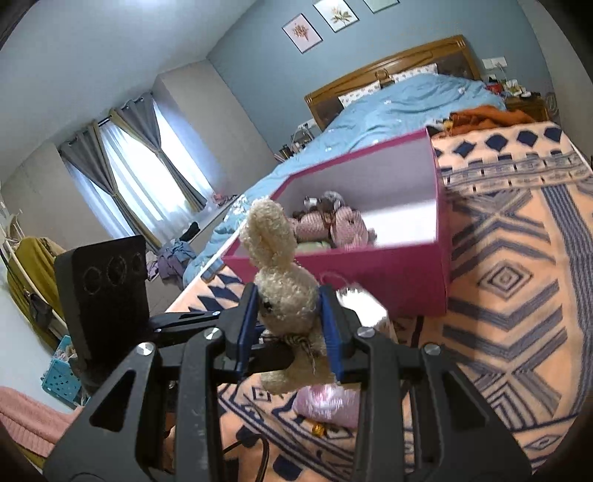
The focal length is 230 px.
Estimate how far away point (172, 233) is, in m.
2.459
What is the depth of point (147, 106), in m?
2.125
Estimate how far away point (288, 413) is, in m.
0.184
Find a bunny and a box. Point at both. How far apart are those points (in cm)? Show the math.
Bunny: at (285, 293), depth ≈ 10.3 cm
Box: at (371, 282), depth ≈ 19.5 cm
Difference in the image plane ≈ 7.9 cm
Depth difference = 19.5 - 10.3 = 9.2 cm
Straight-line distance = √(difference in the image plane² + depth difference²) = √(7.9² + 9.2²) = 12.1 cm
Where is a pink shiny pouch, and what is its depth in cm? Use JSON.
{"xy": [330, 402], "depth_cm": 15.6}
